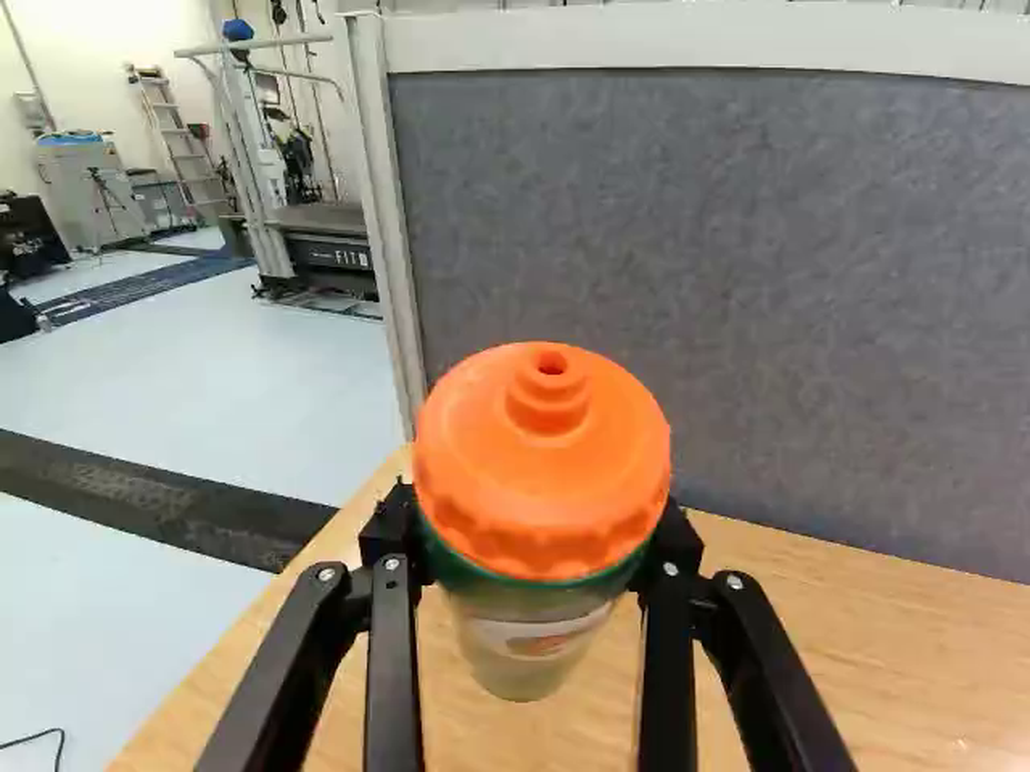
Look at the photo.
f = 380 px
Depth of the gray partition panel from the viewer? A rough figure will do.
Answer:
0.36 meters
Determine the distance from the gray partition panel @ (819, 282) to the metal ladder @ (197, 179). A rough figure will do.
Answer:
7.50 meters
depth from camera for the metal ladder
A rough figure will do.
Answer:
5.22 meters
